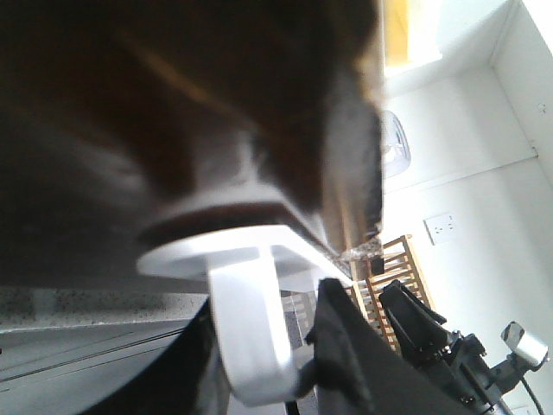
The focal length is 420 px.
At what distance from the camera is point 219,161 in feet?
0.221

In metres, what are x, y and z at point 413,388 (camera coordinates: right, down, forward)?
(0.022, 0.032, 0.069)

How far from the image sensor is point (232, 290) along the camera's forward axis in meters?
0.088

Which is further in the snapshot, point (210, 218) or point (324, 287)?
point (324, 287)

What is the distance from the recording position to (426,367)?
40.9 cm

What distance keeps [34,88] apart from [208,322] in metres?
0.059

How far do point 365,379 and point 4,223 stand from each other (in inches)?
2.52

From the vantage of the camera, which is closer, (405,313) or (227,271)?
(227,271)

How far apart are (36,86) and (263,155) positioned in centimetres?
3.4

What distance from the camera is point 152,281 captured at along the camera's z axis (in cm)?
12.0

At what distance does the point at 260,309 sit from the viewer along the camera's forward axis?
0.086 meters

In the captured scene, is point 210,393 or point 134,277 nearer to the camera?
point 210,393

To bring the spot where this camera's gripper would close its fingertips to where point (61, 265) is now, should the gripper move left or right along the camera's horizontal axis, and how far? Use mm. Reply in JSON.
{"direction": "left", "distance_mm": 47}

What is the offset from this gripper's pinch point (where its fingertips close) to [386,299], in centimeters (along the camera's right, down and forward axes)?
(11.4, 8.0, 32.7)

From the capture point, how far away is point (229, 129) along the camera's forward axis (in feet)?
0.200

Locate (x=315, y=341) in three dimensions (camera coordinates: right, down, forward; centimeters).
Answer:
(1.0, 3.8, 10.7)

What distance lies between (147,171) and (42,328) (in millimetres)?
220

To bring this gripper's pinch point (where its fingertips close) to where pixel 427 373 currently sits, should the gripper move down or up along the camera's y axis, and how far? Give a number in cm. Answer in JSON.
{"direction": "down", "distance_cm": 13.8}

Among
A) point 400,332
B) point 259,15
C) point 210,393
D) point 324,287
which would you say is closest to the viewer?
point 259,15

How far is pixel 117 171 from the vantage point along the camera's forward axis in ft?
0.207

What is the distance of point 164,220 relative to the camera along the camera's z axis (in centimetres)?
8.2

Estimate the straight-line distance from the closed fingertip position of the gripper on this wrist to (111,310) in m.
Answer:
0.222

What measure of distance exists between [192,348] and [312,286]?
128 millimetres

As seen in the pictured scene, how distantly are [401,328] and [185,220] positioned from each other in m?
0.396

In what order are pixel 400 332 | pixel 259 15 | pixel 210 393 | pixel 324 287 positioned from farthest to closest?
1. pixel 400 332
2. pixel 324 287
3. pixel 210 393
4. pixel 259 15

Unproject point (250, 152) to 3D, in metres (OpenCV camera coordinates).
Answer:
(-0.004, -0.006, 0.068)

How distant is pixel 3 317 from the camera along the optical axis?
0.215m
